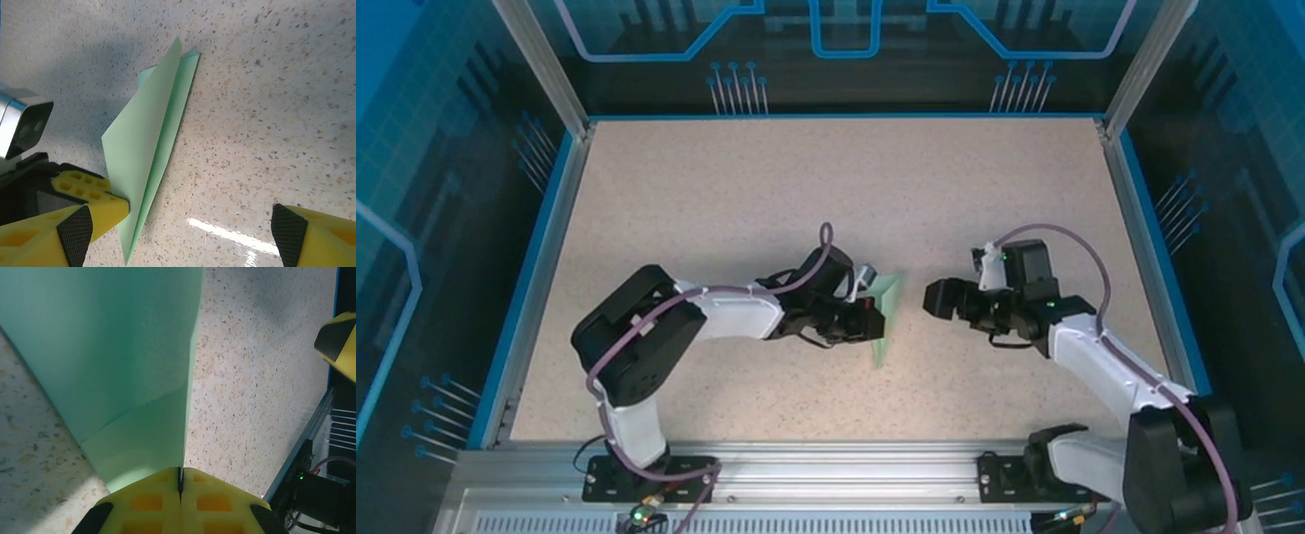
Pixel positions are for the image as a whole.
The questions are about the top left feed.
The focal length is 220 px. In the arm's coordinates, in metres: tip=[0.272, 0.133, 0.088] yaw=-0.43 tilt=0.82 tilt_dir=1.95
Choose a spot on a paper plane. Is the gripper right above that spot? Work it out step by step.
Paper plane: pixel (146, 150)
Spot straight below the gripper: (250, 188)
Error right in the picture ≈ -0.074 m
Error up in the picture ≈ 0.029 m
Picture right, in the arm's axes = (cos(yaw), sin(yaw)) = (cos(-0.43), sin(-0.43)) = (0.909, -0.417)
Picture up, in the arm's axes = (-sin(yaw), cos(yaw)) = (0.417, 0.909)
Move = error right × picture right + error up × picture up = -0.074 × (0.909, -0.417) + 0.029 × (0.417, 0.909) = (-0.055, 0.057) m
Goal = tip + move = (0.272, 0.133) + (-0.055, 0.057) = (0.217, 0.190) m
Length of the move = √((-0.055)² + 0.057²) = 0.079 m
Lined up (within 0.02 m)? 0.079 ≥ 0.02, so no
